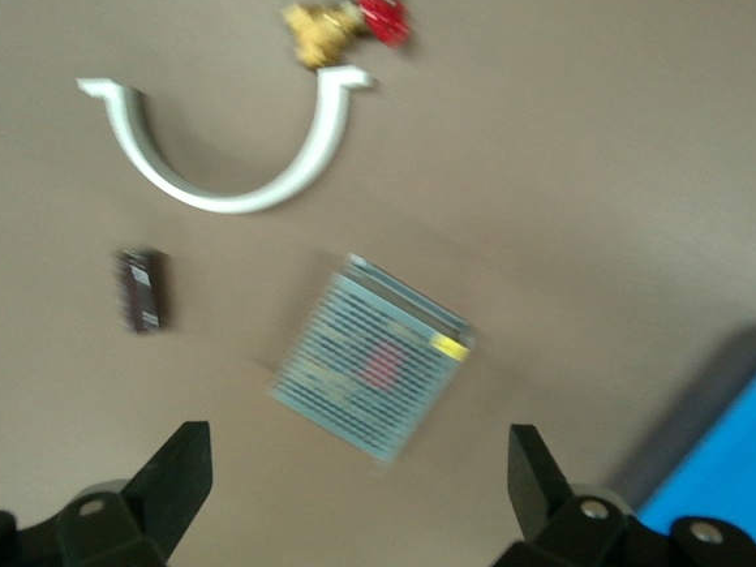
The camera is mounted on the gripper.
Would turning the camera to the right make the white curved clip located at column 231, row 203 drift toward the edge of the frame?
yes
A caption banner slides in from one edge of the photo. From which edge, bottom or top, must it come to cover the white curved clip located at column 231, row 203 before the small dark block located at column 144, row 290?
top
